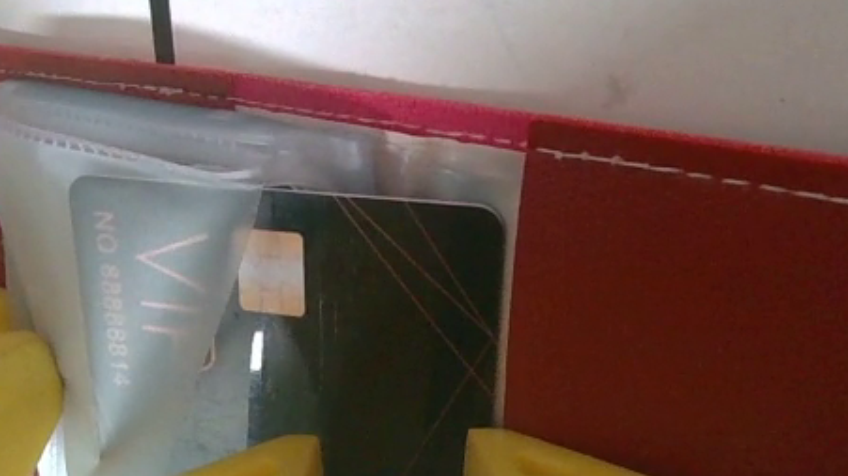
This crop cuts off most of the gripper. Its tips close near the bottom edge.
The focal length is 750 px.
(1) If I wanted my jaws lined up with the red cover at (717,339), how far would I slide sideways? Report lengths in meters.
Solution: 0.031m right
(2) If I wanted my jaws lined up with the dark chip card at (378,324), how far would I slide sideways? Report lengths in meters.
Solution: 0.002m left
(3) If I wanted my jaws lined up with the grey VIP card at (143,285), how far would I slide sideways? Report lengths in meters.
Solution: 0.034m left
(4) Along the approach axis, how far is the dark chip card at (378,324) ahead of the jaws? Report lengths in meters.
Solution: around 0.007m
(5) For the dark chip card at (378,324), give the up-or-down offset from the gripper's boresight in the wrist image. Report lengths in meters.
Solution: 0.017m up
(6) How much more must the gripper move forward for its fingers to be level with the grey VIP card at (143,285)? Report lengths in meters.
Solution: around 0.018m
